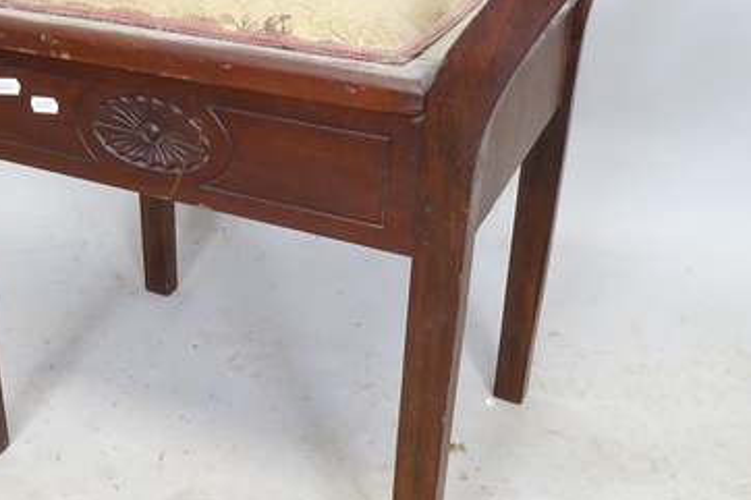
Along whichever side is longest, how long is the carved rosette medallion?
0.10 meters.

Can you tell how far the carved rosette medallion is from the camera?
1.20 meters.

